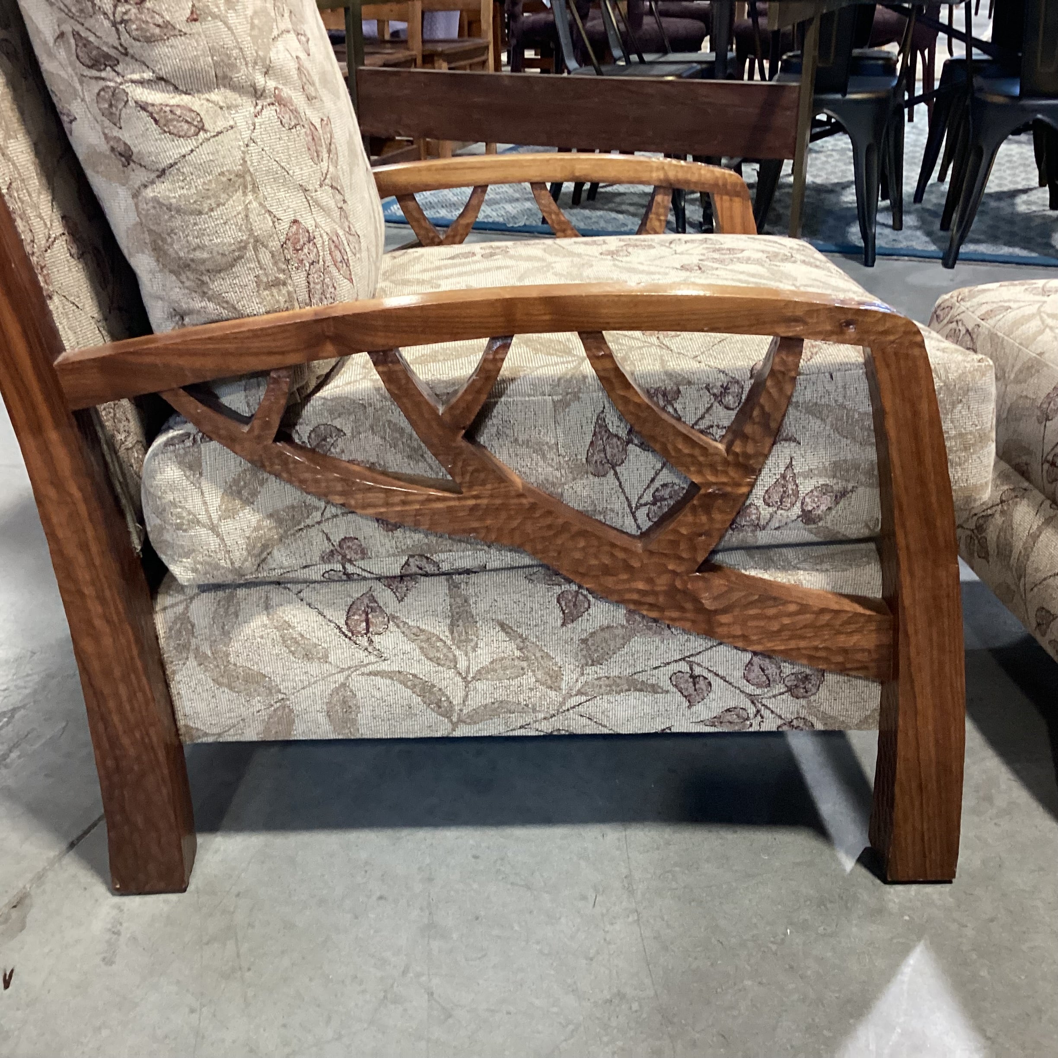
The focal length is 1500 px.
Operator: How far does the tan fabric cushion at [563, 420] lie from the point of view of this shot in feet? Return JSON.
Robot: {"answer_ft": 4.0}
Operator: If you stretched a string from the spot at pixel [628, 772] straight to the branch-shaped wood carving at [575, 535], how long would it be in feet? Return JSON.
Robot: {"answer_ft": 1.1}
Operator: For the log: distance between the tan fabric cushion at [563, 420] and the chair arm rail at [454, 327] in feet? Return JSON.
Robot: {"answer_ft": 0.4}
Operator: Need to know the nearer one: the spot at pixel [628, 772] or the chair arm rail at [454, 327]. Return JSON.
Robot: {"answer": "chair arm rail at [454, 327]"}
